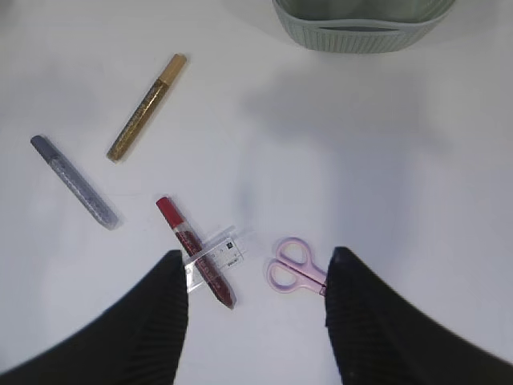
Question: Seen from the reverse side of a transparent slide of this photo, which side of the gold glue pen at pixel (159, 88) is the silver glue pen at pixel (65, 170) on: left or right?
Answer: right

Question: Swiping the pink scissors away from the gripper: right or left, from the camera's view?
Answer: right

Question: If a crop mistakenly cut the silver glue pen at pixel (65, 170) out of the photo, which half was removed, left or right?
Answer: left

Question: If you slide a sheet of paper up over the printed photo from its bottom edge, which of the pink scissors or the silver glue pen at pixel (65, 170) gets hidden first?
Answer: the pink scissors

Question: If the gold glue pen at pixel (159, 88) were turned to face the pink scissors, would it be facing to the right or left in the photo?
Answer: right

